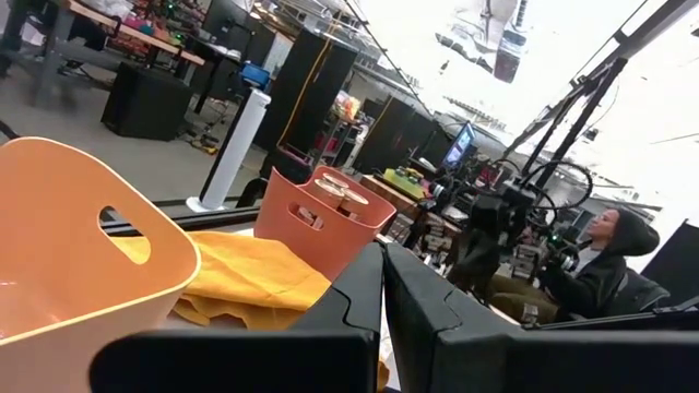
**Question:** Of the spot at pixel (232,52) and the spot at pixel (508,216), which has the smaller depth?
**Answer:** spot at pixel (508,216)

**Question:** More than 30ft between the camera and the spot at pixel (519,30)?
**Answer:** No

**Question:** Need the farther of the spot at pixel (204,198) and the spot at pixel (454,57) from the camera.
**Answer:** spot at pixel (454,57)

**Question:** How far does the spot at pixel (277,283) lie from the point of view of this shot (feet)? Digits only.
**Answer:** 1.3

**Question:** Judging from the image, how far is the spot at pixel (508,216) from the spot at pixel (338,126) (feet)? Digits only.
**Answer:** 16.2

**Question:** the depth at the spot at pixel (338,126) (feet)? Digits only.
**Answer:** 17.6

